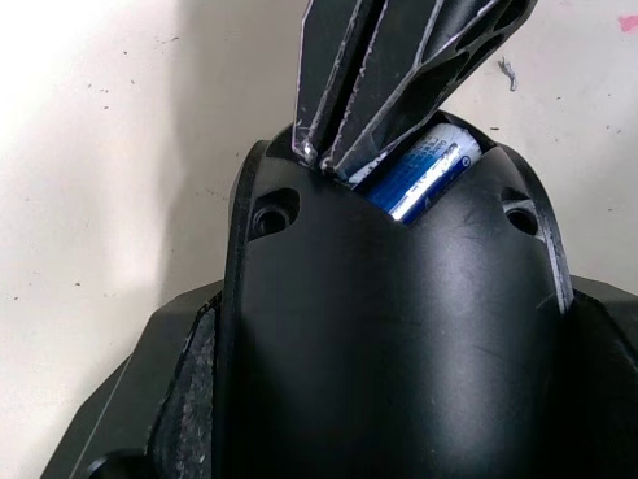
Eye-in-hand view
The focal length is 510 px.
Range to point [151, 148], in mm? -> around 119mm
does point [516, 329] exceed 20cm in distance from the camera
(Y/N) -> N
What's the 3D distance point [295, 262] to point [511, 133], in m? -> around 0.079m
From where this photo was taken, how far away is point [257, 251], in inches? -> around 3.3in
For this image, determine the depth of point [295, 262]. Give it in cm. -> around 8.1cm
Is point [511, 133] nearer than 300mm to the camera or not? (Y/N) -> Y
